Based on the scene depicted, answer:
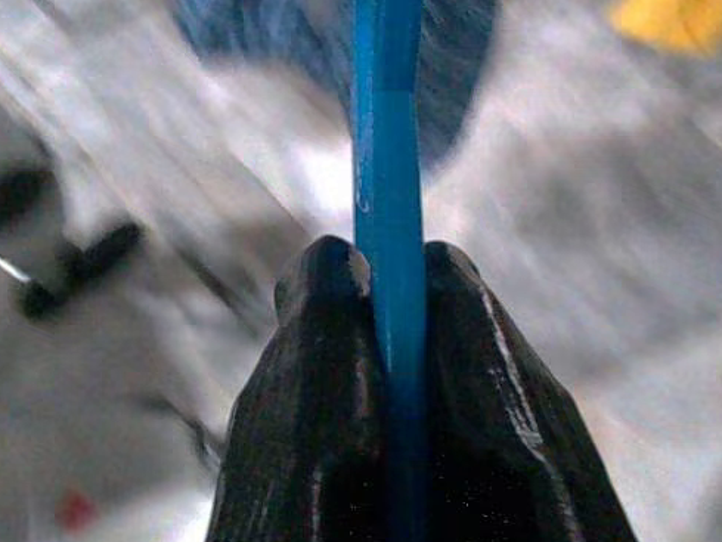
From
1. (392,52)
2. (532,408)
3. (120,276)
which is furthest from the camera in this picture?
(120,276)

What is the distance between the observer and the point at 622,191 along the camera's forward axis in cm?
87.0

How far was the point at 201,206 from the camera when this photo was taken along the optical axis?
826mm

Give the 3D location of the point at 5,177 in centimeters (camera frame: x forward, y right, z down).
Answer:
(46.0, -28.5, -7.4)

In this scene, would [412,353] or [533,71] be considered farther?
[533,71]

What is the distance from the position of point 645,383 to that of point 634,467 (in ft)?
0.363

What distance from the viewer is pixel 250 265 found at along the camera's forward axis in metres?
0.810

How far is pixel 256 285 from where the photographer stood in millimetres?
804

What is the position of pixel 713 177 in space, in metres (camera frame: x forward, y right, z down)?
(0.882, 0.518, -0.137)

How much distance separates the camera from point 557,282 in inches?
32.82

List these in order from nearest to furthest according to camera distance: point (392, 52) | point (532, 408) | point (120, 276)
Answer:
point (532, 408) → point (392, 52) → point (120, 276)

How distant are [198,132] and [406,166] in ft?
2.720

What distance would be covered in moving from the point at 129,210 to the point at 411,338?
2.706 feet

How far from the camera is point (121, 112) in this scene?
2.785ft

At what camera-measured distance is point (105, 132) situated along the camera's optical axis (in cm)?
84.0

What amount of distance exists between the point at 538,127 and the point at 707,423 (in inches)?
18.37

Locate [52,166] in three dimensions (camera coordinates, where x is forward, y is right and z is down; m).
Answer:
(0.509, -0.272, -0.093)

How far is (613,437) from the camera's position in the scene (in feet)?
2.598

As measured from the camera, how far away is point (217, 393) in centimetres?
76.8

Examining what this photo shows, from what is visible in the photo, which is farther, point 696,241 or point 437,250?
point 696,241

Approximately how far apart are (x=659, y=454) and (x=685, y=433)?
49mm
